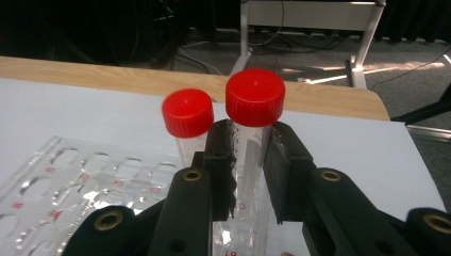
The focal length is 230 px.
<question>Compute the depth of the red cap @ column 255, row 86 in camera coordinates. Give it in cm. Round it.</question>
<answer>7</answer>
